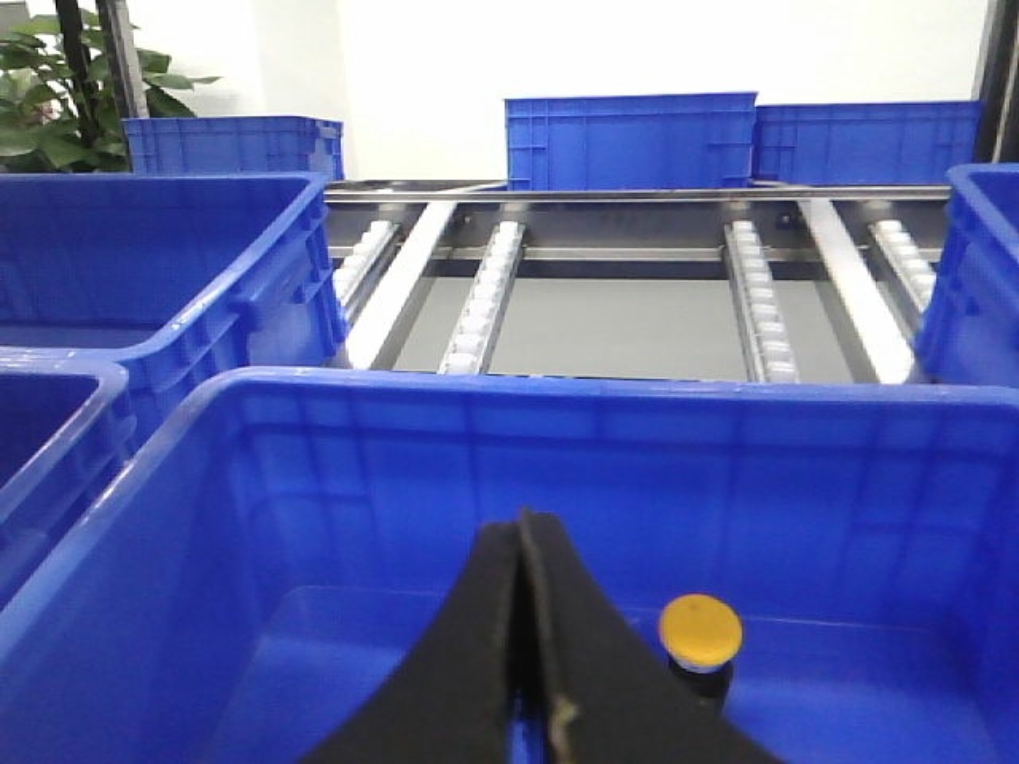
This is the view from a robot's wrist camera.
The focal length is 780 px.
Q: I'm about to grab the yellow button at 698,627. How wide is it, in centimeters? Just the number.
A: 3.8
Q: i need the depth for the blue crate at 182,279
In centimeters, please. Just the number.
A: 78.7
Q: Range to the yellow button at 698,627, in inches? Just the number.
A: 14.7
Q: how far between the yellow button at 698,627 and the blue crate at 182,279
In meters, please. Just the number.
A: 0.621
